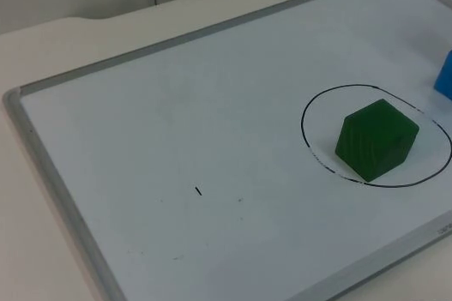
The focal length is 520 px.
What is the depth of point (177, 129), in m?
0.56
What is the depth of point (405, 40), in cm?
66.9
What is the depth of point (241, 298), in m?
0.43
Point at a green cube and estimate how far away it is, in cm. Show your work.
Location: (376, 139)
Edge pixels: (350, 166), (399, 111)
Size in the image = sqrt((399 - 350)**2 + (166 - 111)**2) = 74 px
Physical size ~ 6.8 cm
Depth = focal length * physical size / size in the image = 520 * 6.8 / 74 = 47.8 cm
